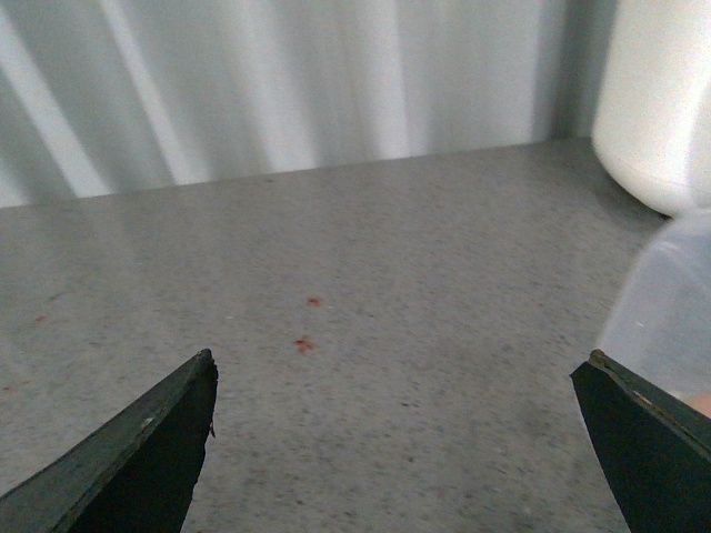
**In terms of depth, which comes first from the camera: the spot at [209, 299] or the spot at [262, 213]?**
The spot at [209, 299].

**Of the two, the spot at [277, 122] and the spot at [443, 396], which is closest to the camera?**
The spot at [443, 396].

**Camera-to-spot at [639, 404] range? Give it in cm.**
About 7.9 cm.

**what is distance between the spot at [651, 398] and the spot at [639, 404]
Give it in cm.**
About 0.3 cm.

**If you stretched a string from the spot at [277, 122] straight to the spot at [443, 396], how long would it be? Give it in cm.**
About 43.6 cm.

